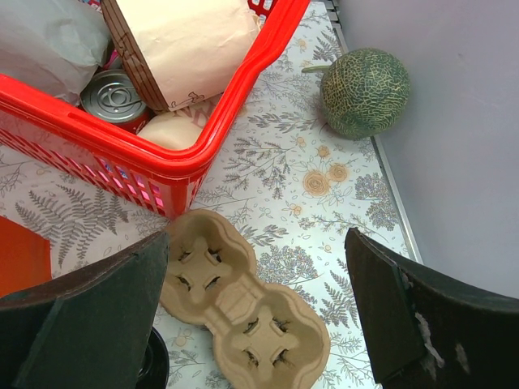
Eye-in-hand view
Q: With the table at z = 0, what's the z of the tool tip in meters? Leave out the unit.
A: 0.253
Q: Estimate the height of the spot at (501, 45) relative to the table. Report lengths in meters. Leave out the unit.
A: 0.190
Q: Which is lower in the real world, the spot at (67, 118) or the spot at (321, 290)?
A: spot at (321, 290)
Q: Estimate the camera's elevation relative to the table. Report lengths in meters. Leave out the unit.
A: 0.397
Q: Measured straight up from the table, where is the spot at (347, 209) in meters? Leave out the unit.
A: 0.000
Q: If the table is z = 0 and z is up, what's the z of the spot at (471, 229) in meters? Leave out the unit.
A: 0.069
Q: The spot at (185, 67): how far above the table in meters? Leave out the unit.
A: 0.171
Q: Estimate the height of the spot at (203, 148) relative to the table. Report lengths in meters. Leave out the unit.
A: 0.241
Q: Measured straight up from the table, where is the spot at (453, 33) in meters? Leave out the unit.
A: 0.152
